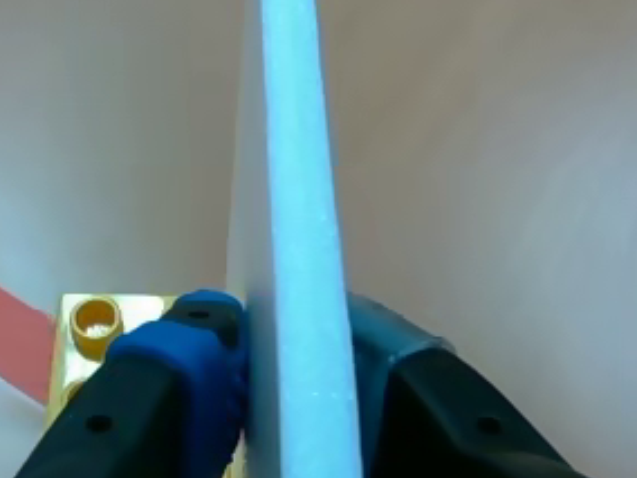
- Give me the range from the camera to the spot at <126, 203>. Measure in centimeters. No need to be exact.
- ~24 cm.
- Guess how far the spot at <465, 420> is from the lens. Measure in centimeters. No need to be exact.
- ~9 cm.
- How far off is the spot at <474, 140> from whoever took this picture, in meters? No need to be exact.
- ~0.28 m.
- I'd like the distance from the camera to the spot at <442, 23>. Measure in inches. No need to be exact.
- ~12 in.
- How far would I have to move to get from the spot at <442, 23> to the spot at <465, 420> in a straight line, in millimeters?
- ~234 mm.
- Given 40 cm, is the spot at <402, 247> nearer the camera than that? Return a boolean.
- True
